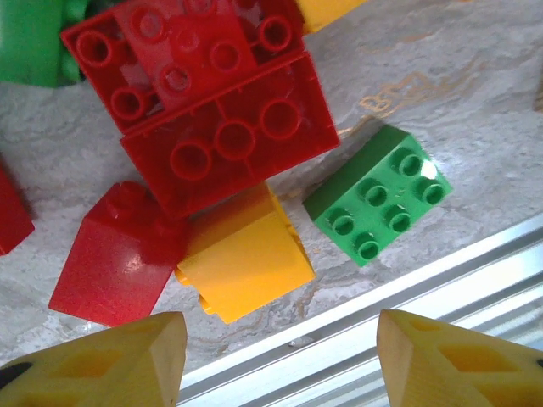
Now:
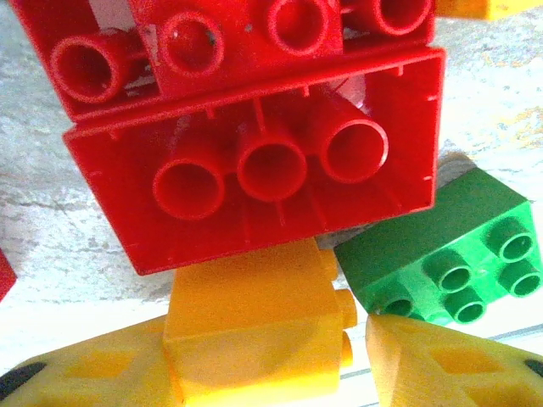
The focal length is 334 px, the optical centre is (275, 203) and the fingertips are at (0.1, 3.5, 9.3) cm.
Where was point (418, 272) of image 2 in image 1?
[353, 199]
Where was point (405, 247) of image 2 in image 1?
[342, 185]
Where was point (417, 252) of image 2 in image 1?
[349, 185]
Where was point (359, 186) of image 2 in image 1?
[291, 141]
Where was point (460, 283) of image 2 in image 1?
[382, 200]
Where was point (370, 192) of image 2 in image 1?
[298, 143]
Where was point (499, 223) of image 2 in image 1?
[395, 153]
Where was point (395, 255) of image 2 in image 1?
[337, 191]
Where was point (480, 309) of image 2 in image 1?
[408, 219]
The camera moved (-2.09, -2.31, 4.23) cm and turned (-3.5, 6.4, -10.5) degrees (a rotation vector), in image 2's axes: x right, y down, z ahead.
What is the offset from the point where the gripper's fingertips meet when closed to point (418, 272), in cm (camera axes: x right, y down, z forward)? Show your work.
Match in image 1: (353, 199)
Lens distortion: small
With the camera's turn undone = (353, 199) rotated by (3.5, -6.4, 10.5) degrees = (316, 190)
Parallax in x = 316 - 418 = -102 px
Pixels from centre = 316 - 275 = 41 px
Depth = (focal length · move right - pixels from centre · move ahead) / parallax = (334 · (-2.09) - 41 · 4.23) / (-102) = (-698.06 - 173.43) / (-102) = -871.49 / (-102) = 8.5 cm
Right of the camera = (x - centre x) · depth / focal length = (418 - 275) · 8.5 / 334 = 3.6 cm
Down from the camera = (y - centre y) · depth / focal length = (272 - 203) · 8.5 / 334 = 1.8 cm
Offset = (right, down, depth) - fingertips = (3.6, 1.8, 8.5) - (0.1, 3.5, 9.3) = (3.5, -1.7, -0.8) cm
Is that point where the fingertips would close? no
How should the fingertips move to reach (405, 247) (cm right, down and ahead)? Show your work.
Match in image 1: (342, 185)
Lens distortion: small
With the camera's turn undone = (342, 185) rotated by (3.5, -6.4, 10.5) degrees = (308, 174)
Parallax in x = 308 - 405 = -97 px
Pixels from centre = 308 - 275 = 33 px
Depth = (focal length · move right - pixels from centre · move ahead) / parallax = (334 · (-2.09) - 33 · 4.23) / (-97) = (-698.06 - 139.59) / (-97) = -837.65 / (-97) = 8.6 cm
Right of the camera = (x - centre x) · depth / focal length = (405 - 275) · 8.6 / 334 = 3.3 cm
Down from the camera = (y - centre y) · depth / focal length = (247 - 203) · 8.6 / 334 = 1.1 cm
Offset = (right, down, depth) - fingertips = (3.3, 1.1, 8.6) - (0.1, 3.5, 9.3) = (3.2, -2.4, -0.7) cm
Is that point where the fingertips would close? no
